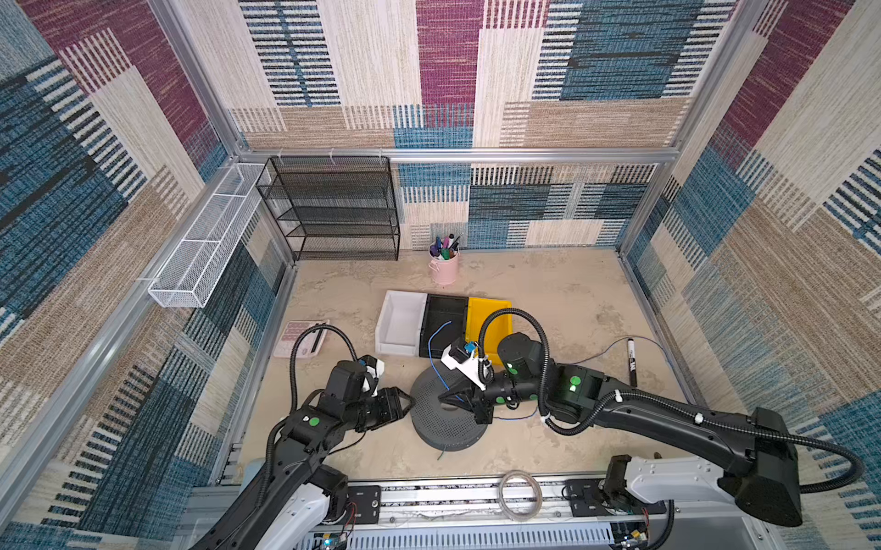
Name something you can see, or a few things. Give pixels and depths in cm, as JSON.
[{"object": "clear tubing coil", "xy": [515, 516], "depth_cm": 71.0}, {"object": "aluminium base rail", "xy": [536, 514], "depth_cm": 72.4}, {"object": "black mesh shelf rack", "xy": [329, 208], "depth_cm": 112.8}, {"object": "white wire mesh basket", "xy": [188, 278], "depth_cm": 71.2}, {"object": "pink pen cup", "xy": [446, 272], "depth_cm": 110.4}]
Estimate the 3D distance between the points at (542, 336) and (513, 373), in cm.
7.5
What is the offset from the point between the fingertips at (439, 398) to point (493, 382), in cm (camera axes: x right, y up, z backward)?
9.3, 4.9, 6.2
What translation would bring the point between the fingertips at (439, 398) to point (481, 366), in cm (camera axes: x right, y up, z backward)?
7.1, 7.8, 7.5
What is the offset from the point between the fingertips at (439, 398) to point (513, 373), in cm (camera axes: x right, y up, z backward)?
11.9, 7.7, 11.2
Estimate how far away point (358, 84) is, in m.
0.838
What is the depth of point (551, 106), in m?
0.900
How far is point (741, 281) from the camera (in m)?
0.785
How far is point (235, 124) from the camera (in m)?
0.909
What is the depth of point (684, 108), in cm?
91.5
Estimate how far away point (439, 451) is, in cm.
80.1
